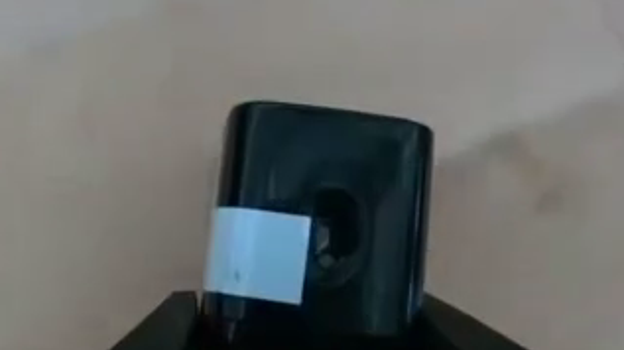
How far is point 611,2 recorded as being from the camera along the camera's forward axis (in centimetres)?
14.3

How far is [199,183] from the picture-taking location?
0.118m

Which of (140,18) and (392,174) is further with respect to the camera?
(140,18)

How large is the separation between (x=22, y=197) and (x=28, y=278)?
1.5cm

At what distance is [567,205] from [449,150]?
2.7cm

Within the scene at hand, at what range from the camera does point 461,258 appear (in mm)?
129

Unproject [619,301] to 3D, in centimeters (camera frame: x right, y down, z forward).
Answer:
(6.2, 2.6, 13.6)

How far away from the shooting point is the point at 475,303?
0.128m

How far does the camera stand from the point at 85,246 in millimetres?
112

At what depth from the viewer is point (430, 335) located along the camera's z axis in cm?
9.1

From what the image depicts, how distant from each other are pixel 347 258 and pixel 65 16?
70 millimetres

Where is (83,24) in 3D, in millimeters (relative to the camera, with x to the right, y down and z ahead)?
(-43, -28, 116)

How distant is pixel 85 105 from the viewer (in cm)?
11.5

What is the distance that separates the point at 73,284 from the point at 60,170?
0.069ft

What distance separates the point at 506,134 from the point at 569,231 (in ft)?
0.077

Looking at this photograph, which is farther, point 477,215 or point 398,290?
point 477,215

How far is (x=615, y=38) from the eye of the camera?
0.142 metres

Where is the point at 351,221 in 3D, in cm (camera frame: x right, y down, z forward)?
(0.5, 0.6, 8.9)

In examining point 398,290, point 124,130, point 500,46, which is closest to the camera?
point 398,290

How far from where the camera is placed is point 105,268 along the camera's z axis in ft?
0.368

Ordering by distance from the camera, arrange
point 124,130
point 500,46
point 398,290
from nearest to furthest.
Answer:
point 398,290, point 124,130, point 500,46

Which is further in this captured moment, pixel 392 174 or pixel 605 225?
pixel 605 225

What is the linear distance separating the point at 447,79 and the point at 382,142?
0.047 metres
